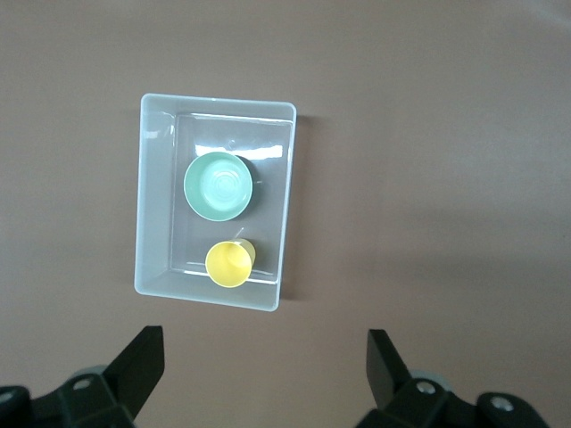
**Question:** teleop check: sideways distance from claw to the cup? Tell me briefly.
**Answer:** About 0.087 m left, I think.

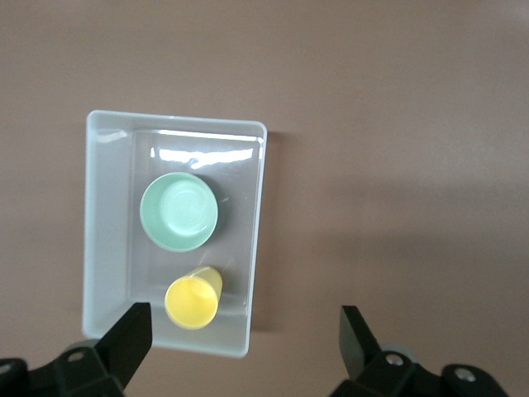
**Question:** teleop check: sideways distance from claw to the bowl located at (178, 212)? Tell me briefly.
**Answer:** About 0.137 m left, I think.

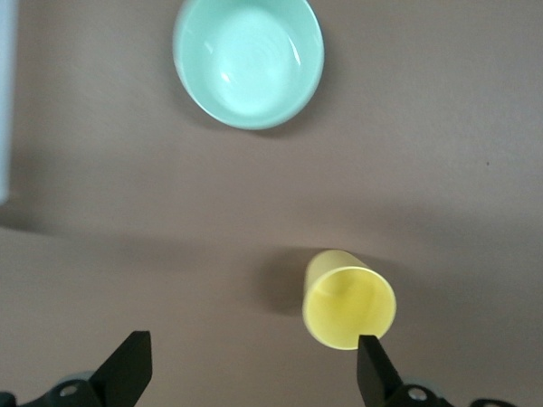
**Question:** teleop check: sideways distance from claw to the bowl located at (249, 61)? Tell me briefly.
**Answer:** About 0.016 m left, I think.

